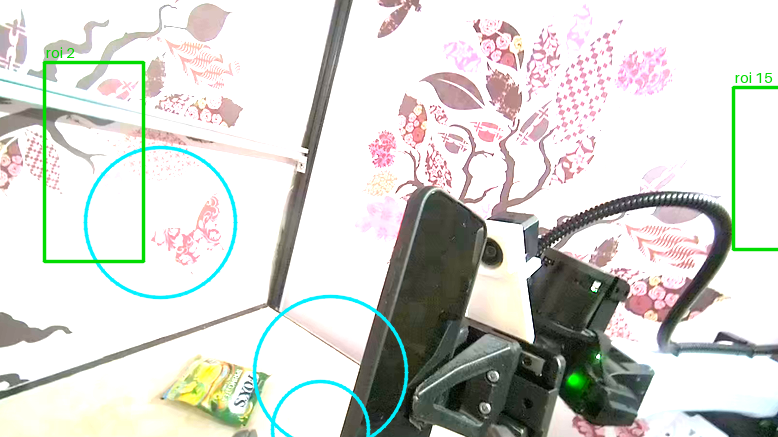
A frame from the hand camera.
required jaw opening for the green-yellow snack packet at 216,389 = 3.8 in
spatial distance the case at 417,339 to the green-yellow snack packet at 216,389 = 20.9 in
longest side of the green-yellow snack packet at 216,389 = 5.7 in
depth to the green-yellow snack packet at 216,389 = 22.8 in
